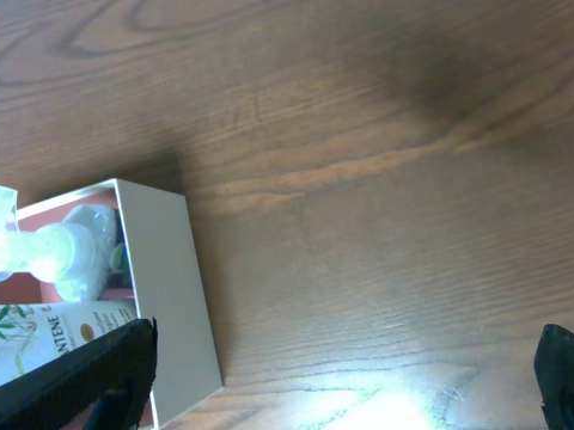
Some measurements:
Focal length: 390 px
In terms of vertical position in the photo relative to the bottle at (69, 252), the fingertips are further down.
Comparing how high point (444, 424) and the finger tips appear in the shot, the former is lower.
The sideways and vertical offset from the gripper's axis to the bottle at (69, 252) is 18.8 cm to the left and 6.2 cm down.
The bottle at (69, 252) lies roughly 25.2 cm from the fingertips.
